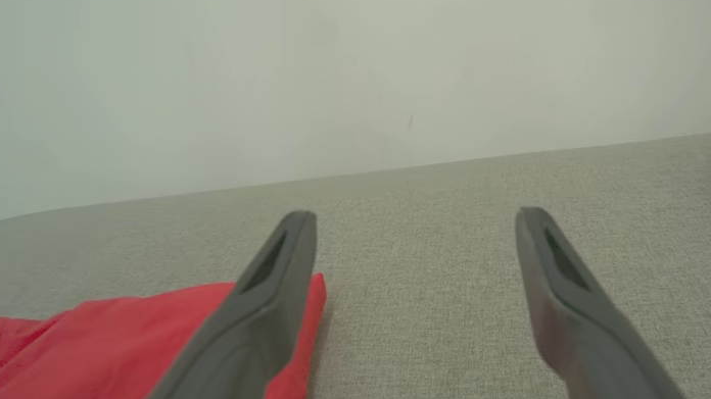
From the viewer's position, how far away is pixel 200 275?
14.90 inches

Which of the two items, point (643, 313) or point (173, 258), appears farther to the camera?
point (173, 258)

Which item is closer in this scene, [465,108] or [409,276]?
[409,276]

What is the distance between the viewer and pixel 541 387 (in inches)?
8.56

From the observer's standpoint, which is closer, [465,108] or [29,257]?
[29,257]

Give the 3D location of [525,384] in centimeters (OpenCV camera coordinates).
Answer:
(7.9, 8.6, 22.2)

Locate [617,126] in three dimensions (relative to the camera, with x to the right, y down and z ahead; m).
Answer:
(0.322, -0.092, 0.580)

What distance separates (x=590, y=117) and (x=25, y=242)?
627mm

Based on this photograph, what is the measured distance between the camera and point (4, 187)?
88.0 centimetres

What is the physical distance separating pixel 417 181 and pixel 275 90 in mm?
307

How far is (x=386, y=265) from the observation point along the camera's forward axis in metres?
0.332

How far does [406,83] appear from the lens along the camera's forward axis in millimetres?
632

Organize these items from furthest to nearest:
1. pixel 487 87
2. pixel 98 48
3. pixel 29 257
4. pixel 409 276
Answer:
pixel 98 48, pixel 487 87, pixel 29 257, pixel 409 276

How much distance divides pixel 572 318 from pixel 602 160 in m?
0.375

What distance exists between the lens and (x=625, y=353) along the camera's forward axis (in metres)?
0.068

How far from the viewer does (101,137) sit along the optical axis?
2.588 feet

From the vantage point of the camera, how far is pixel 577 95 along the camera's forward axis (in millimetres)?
579

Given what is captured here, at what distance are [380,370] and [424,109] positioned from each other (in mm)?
444

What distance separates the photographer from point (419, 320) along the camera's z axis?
27.5cm

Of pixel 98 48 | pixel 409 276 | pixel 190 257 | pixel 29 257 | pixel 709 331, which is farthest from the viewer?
pixel 98 48

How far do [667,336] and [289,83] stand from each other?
553mm

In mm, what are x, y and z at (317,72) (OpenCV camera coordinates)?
(-46, -161, 658)

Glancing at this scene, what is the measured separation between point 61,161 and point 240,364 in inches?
34.00
